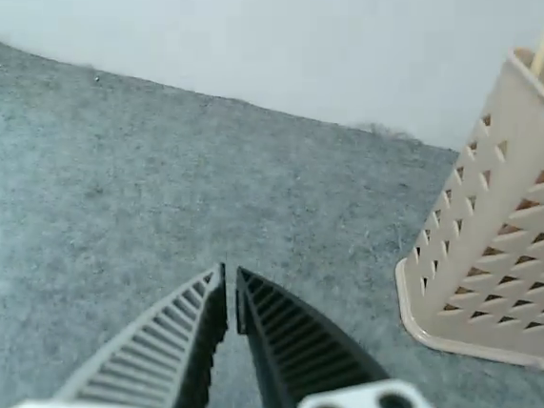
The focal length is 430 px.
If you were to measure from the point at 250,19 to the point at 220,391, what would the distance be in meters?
0.369

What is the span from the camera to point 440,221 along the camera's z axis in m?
0.279

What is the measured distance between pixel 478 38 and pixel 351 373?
458 mm

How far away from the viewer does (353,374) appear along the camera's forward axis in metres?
0.084

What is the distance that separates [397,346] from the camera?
0.924ft

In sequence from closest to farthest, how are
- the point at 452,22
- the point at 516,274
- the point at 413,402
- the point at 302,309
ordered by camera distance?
the point at 413,402 < the point at 302,309 < the point at 516,274 < the point at 452,22

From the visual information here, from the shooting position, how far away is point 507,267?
9.46 inches

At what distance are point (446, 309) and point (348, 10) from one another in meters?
0.311

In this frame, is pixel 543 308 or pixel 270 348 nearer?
pixel 270 348

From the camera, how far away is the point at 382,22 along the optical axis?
443 millimetres

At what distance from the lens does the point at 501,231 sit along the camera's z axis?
0.229m

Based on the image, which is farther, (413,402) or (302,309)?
(302,309)

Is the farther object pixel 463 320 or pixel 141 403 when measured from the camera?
pixel 463 320

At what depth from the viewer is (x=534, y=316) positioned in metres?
0.263

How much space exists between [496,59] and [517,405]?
346 mm

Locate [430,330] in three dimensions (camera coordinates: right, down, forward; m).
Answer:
(0.101, 0.081, 0.283)

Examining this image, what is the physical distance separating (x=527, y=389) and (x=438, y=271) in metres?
0.096

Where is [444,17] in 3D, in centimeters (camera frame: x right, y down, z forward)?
(17.1, -18.5, 43.5)

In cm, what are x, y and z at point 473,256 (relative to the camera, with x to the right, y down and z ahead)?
(11.1, 2.9, 24.2)

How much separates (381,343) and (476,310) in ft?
0.199

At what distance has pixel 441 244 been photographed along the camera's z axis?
0.271 meters

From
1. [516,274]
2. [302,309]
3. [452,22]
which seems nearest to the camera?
[302,309]

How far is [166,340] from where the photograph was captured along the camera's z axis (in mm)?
93
